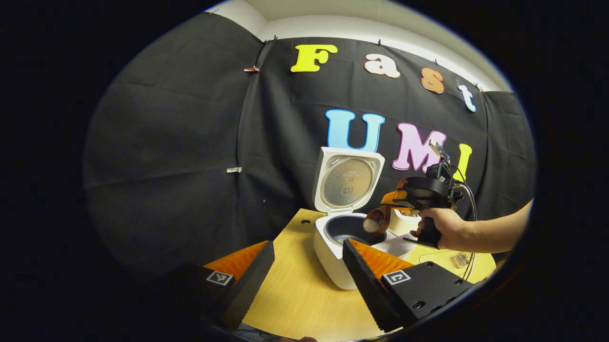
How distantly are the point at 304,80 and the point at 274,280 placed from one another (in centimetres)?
106.1

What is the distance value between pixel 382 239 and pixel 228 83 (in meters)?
1.057

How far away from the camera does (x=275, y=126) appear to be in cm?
82.4

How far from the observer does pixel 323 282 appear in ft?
1.099

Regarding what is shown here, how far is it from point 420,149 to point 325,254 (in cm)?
81.7

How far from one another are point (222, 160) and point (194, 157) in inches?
7.19

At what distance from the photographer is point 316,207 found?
492 millimetres

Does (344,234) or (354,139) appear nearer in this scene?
(344,234)

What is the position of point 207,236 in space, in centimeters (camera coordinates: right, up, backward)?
(-53.9, -39.3, -64.9)

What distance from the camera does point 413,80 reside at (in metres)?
0.600

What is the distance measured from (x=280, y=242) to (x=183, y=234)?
0.493 metres

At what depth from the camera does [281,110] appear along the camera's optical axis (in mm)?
798

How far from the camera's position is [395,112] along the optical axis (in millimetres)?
687

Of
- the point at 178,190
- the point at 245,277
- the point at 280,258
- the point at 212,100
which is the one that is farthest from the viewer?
the point at 212,100

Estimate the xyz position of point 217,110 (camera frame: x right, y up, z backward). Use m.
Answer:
(-0.451, 0.371, -0.622)

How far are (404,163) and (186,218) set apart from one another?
3.888 ft

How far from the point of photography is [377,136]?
29.06 inches

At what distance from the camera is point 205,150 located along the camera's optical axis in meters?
0.620

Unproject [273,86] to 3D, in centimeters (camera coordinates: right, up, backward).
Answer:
(-19.2, 61.2, -77.3)

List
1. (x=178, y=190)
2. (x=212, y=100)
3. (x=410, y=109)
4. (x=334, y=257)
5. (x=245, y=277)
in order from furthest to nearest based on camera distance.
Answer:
1. (x=410, y=109)
2. (x=212, y=100)
3. (x=178, y=190)
4. (x=334, y=257)
5. (x=245, y=277)

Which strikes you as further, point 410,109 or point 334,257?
point 410,109

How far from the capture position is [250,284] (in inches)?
2.90

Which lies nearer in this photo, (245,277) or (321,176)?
(245,277)
